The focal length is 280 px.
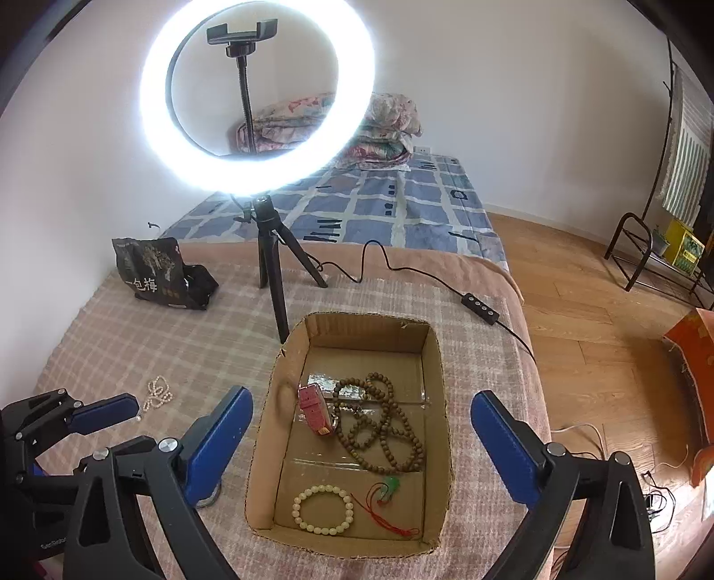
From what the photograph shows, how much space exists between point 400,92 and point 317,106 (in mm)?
589

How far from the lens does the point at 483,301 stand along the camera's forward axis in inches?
17.37

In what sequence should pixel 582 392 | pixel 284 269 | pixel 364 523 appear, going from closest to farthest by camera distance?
pixel 364 523 < pixel 284 269 < pixel 582 392

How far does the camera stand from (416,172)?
1.008m

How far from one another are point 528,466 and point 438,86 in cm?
158.1

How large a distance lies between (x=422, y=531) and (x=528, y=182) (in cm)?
172.8

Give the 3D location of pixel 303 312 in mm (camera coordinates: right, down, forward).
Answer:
(-88, 4, 429)

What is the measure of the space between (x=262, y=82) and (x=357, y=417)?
4.992 ft

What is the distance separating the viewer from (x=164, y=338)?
383 millimetres

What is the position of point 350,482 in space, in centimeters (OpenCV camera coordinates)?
(-0.8, 17.9, 24.5)

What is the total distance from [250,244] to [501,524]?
2.192 ft

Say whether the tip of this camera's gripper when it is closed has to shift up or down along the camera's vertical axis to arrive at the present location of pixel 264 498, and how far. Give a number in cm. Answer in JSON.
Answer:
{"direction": "down", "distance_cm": 14.5}

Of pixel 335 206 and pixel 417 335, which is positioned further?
pixel 335 206

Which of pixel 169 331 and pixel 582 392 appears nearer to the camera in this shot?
pixel 169 331

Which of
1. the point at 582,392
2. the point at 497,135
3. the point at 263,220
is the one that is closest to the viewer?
the point at 263,220

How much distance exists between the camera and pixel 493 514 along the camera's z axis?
0.688 feet

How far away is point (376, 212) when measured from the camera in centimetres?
71.6

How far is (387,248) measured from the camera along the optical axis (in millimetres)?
552

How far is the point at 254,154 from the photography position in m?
0.255

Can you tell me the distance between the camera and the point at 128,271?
0.407 metres

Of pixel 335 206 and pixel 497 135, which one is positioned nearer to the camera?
pixel 335 206

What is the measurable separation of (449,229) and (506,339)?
0.368 metres

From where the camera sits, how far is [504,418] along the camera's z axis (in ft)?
0.273

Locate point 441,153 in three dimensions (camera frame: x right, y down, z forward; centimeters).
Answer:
(45.9, -87.2, 130.3)

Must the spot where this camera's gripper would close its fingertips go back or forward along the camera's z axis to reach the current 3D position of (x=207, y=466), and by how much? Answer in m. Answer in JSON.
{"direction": "back", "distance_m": 0.063}

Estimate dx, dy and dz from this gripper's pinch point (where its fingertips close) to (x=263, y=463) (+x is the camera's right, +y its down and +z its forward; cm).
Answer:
(-9.3, 11.2, 9.5)

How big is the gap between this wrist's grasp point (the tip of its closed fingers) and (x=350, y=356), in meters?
0.236
